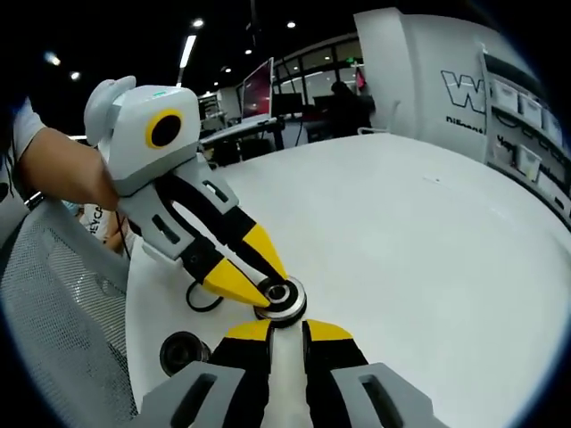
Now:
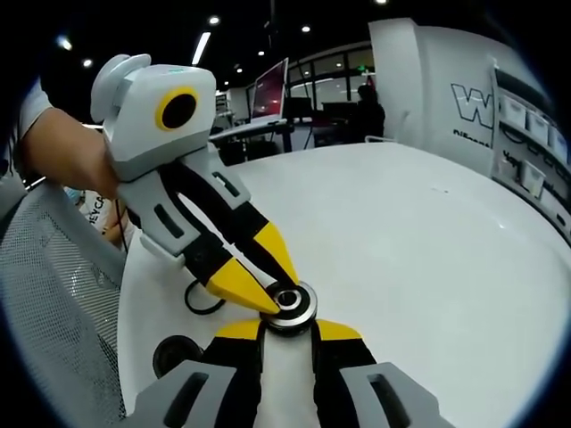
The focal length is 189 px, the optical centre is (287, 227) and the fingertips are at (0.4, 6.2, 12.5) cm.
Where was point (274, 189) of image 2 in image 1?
[265, 189]
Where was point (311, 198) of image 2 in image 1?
[301, 195]
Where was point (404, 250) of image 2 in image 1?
[393, 242]
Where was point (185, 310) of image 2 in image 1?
[187, 309]
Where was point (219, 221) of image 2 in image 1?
[212, 225]
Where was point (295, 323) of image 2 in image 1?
[284, 315]
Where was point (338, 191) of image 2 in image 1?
[327, 186]
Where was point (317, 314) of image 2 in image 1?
[306, 309]
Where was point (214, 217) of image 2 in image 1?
[207, 221]
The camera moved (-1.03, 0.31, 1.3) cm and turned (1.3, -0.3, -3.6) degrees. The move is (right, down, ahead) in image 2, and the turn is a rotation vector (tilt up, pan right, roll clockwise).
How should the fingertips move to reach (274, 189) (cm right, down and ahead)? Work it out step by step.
Same point in image 1: (265, 189)
Lens distortion: small
Corrected for the turn = (265, 189) rotated by (-1.3, 0.3, 3.6) degrees = (268, 192)
Disparity in x = 268 - 274 = -6 px, too small to triangulate
Depth ≈ 34.1 cm
Right of the camera ≈ -2.4 cm
Down from the camera ≈ -7.0 cm
Offset = (right, down, depth) - fingertips = (-2.4, -7.0, 34.1) - (0.4, 6.2, 12.5) = (-2.8, -13.2, 21.6) cm
Is that point where the fingertips would close? no
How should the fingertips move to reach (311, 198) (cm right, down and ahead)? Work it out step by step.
Same point in image 1: (301, 195)
Lens distortion: small
Corrected for the turn = (301, 195) rotated by (-1.3, 0.3, 3.6) degrees = (304, 200)
Disparity in x = 304 - 311 = -7 px, too small to triangulate
Depth ≈ 30.0 cm
Right of the camera = (x - centre x) · depth / focal length = (311 - 287) · 30.0 / 189 = 3.8 cm
Down from the camera = (y - centre y) · depth / focal length = (198 - 227) · 30.0 / 189 = -4.6 cm
Offset = (right, down, depth) - fingertips = (3.8, -4.6, 30.0) - (0.4, 6.2, 12.5) = (3.4, -10.8, 17.5) cm
Is that point where the fingertips would close? no
